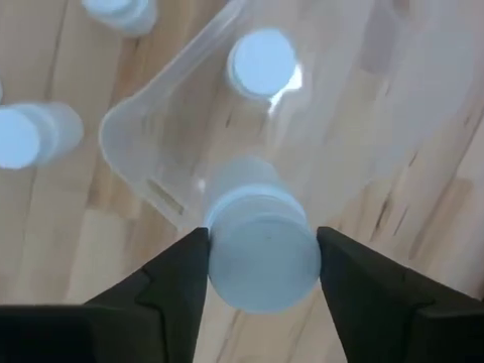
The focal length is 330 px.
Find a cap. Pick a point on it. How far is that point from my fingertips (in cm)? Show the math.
Where the fingertips would meet: pixel (264, 239), depth ≈ 10.9 cm
Cap: pixel (261, 67), depth ≈ 18.5 cm
Ahead = object depth - fingertip depth = 18.5 - 10.9 = 7.6 cm
Right of the fingertips ≈ 0.6 cm
Down from the fingertips ≈ -8.5 cm
Straight-line distance = √(ahead² + right² + down²) = √(7.6² + 0.6² + (-8.5)²) = 11.4 cm
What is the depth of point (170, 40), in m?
0.247
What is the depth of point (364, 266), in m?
0.075
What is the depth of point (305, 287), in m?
0.103
